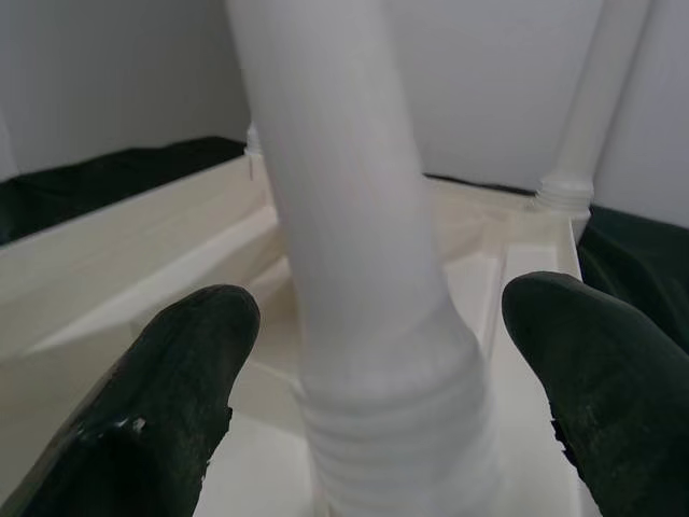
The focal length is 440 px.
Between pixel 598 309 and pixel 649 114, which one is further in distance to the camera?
pixel 649 114

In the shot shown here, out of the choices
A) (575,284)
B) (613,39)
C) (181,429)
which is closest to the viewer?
(181,429)

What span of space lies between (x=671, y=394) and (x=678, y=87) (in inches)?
18.33

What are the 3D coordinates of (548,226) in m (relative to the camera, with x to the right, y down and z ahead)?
(0.196, -0.026, 0.415)

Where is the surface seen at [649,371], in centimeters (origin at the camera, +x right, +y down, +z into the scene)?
(4.5, 1.7, 6.3)

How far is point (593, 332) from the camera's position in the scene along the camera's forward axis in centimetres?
7.3

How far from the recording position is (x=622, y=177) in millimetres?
441

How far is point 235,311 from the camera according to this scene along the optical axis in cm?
8.8

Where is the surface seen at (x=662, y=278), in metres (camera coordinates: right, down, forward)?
(0.308, 0.023, 0.418)

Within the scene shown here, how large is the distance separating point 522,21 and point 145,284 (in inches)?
17.37

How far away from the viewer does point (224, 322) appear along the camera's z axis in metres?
0.082

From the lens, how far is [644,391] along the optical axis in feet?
0.201

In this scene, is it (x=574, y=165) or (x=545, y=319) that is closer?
(x=545, y=319)

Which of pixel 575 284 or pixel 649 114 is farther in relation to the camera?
pixel 649 114

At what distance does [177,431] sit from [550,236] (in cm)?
41.6

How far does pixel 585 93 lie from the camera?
1.331ft

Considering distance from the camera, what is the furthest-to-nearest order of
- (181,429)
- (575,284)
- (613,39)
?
(613,39)
(575,284)
(181,429)

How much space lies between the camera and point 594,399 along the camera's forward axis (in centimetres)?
6.8

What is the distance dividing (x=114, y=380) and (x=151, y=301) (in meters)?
0.277

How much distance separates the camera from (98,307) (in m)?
0.309

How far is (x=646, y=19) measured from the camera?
0.395 metres

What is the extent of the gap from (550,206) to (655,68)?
0.156 m
